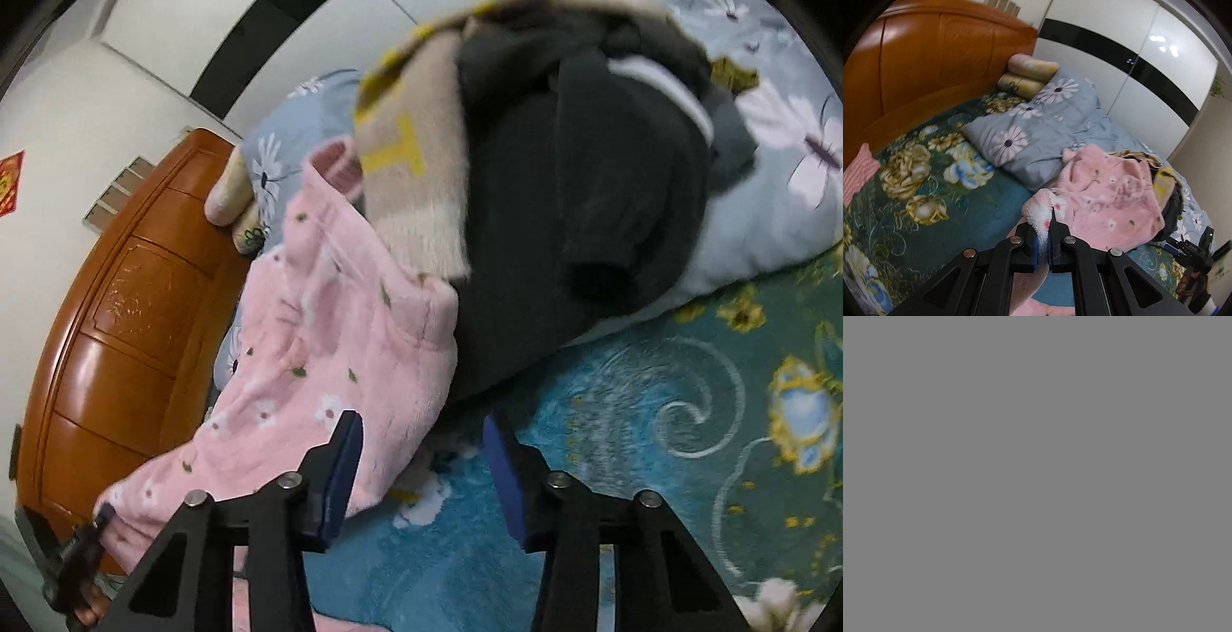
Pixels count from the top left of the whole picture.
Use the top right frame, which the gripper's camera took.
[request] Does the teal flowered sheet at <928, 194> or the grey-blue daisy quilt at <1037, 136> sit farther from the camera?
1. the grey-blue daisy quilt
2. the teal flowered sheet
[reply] 1. the grey-blue daisy quilt
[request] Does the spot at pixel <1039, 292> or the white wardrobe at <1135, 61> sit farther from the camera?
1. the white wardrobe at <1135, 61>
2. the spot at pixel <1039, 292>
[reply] 1. the white wardrobe at <1135, 61>
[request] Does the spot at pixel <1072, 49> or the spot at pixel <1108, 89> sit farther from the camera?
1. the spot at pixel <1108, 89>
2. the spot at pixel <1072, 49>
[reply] 1. the spot at pixel <1108, 89>
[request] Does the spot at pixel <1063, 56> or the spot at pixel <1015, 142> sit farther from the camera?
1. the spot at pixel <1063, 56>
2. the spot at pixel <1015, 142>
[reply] 1. the spot at pixel <1063, 56>
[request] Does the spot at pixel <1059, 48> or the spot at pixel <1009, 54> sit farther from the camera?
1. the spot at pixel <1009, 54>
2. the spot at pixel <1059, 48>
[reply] 2. the spot at pixel <1059, 48>
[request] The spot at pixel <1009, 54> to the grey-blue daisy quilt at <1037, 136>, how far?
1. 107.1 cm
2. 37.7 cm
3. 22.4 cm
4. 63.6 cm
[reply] 4. 63.6 cm
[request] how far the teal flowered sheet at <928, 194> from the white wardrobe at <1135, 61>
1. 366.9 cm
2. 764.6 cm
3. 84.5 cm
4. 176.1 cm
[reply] 4. 176.1 cm
